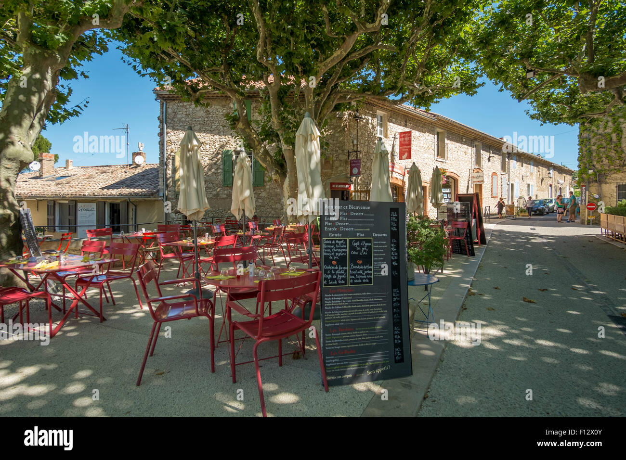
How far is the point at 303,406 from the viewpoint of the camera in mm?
2475

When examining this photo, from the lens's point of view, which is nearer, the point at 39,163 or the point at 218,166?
the point at 218,166

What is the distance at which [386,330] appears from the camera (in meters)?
2.92

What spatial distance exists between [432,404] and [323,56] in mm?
8635

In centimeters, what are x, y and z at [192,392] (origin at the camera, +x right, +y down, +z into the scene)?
(-97, 131, 266)

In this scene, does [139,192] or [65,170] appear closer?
[139,192]

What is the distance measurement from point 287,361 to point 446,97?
11521 millimetres

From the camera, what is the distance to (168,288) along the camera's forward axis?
233 inches

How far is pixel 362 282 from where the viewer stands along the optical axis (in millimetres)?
2895

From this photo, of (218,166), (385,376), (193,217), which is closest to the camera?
(385,376)

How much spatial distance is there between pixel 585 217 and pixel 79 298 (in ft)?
78.1

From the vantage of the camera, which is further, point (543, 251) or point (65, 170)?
point (65, 170)

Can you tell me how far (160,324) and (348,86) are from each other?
12236 millimetres

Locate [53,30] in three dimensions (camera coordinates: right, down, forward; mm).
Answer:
(-4190, -3233, 5340)

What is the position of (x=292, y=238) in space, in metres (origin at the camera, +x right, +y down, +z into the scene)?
(-0.48, 0.21, 7.74)

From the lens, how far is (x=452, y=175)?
67.4 ft

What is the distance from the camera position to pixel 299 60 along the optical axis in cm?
780

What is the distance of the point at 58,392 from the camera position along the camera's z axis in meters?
2.64

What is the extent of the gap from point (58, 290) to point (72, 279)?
0.27 meters

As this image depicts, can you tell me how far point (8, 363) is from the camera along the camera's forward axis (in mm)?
3129

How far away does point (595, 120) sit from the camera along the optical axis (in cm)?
1351

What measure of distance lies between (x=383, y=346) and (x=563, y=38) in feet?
33.9
